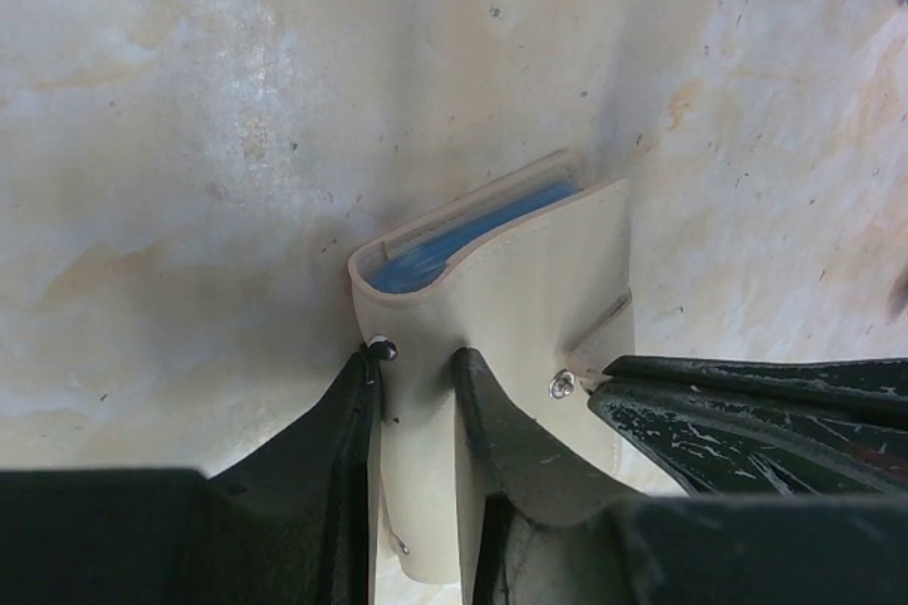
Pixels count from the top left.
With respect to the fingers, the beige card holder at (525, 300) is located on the right.
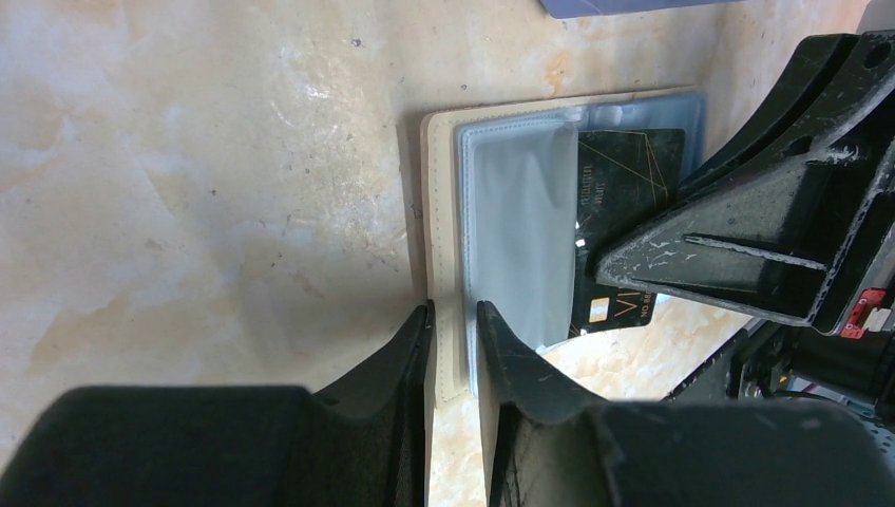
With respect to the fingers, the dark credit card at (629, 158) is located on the right.
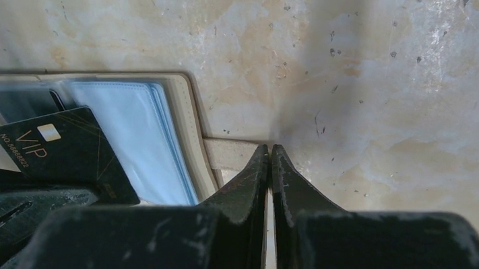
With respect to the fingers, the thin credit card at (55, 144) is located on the left.
